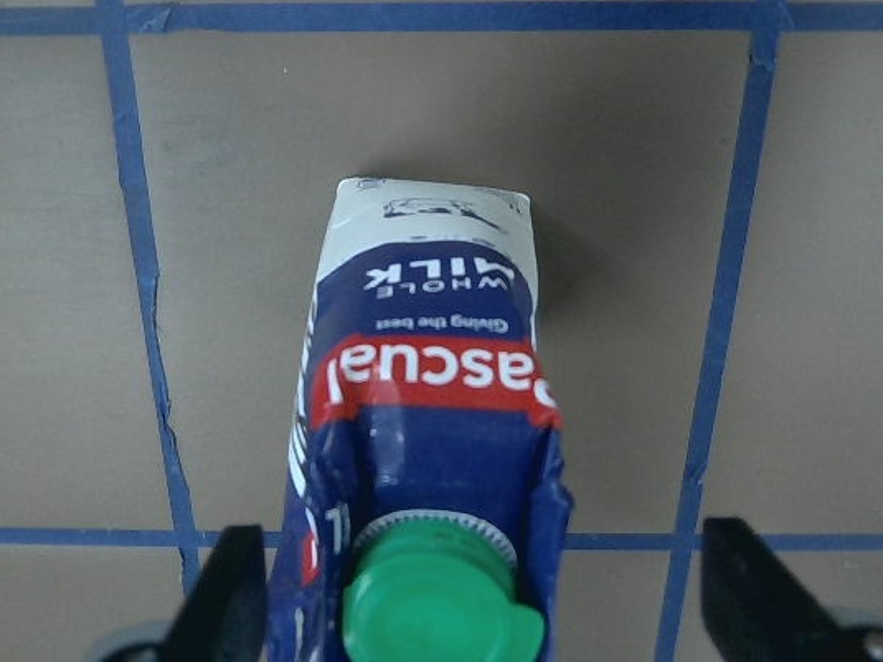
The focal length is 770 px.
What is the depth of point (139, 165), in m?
0.296
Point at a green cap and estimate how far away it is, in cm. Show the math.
Location: (431, 591)
Opposite edges: (345, 590), (514, 590)
Apparent size = 514 - 345 = 169 px
True size ≈ 2.9 cm
Depth = focal length × true size / apparent size = 770 × 2.9 / 169 = 13.2 cm
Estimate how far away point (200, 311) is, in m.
0.319
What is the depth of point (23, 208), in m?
0.304
